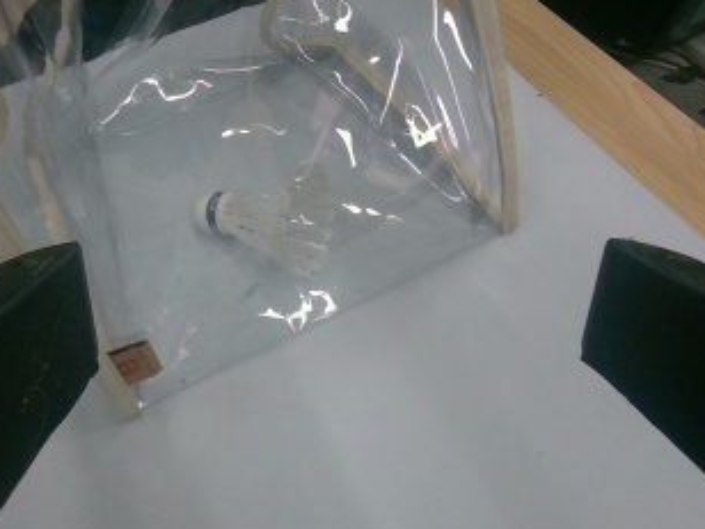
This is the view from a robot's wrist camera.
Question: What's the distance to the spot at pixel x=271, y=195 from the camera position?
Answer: roughly 318 mm

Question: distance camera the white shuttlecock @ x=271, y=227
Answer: roughly 305 mm

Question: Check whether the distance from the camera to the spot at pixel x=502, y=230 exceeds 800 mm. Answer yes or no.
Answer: no

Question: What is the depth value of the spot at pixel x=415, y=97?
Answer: roughly 360 mm

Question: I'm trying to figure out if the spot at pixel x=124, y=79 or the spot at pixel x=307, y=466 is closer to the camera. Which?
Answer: the spot at pixel x=307, y=466

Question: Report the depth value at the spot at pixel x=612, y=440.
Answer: roughly 256 mm

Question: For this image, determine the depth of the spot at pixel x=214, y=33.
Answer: roughly 370 mm

